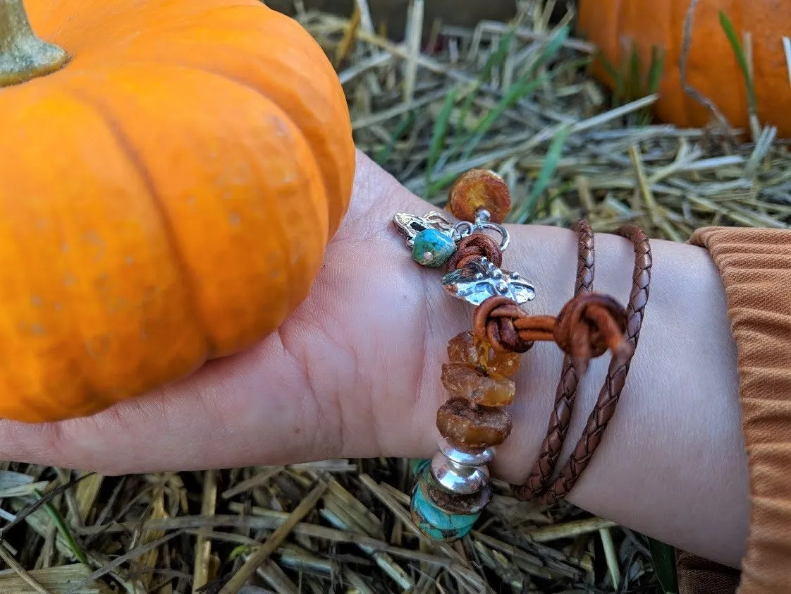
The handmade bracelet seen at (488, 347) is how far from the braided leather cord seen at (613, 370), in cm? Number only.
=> 2.5
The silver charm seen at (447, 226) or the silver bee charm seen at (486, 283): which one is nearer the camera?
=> silver bee charm
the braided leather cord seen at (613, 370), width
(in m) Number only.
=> 0.004
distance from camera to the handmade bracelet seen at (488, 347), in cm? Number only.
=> 21.7
